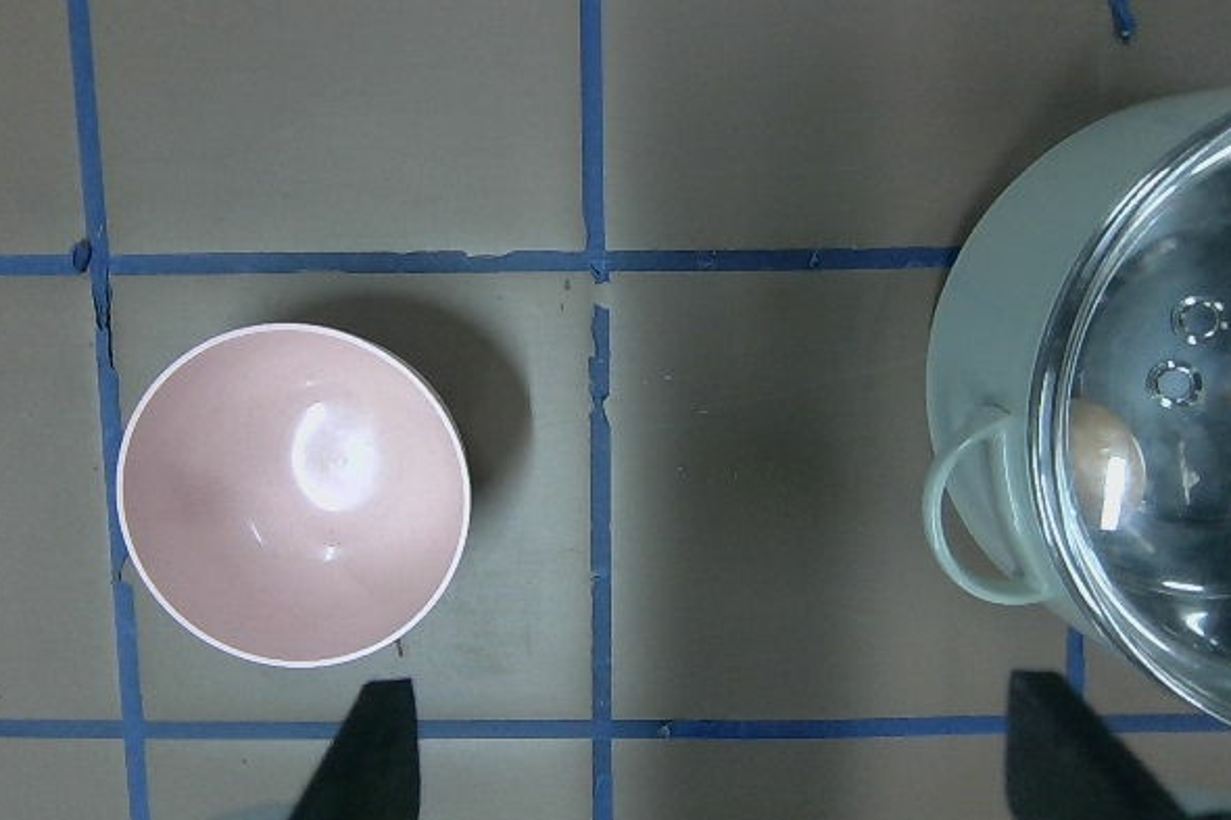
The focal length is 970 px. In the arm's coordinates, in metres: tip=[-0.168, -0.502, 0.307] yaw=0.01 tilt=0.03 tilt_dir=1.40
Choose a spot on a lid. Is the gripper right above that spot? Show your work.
Lid: at (1163, 397)
Where the gripper would land: (656, 418)
Gap right in the image ≈ 0.227 m
Gap up in the image ≈ 0.010 m
Image right, in the arm's axes = (cos(yaw), sin(yaw)) = (cos(0.01), sin(0.01)) = (1.000, 0.010)
Image up, in the arm's axes = (-sin(yaw), cos(yaw)) = (-0.010, 1.000)
Move = gap right × image right + gap up × image up = 0.227 × (1.000, 0.010) + 0.010 × (-0.010, 1.000) = (0.227, 0.012) m
New position = tip + move = (-0.168, -0.502) + (0.227, 0.012) = (0.059, -0.490) m
Distance to move = √(0.227² + 0.012²) = 0.227 m
Lined up (within 0.02 m)? 0.227 ≥ 0.02, so no
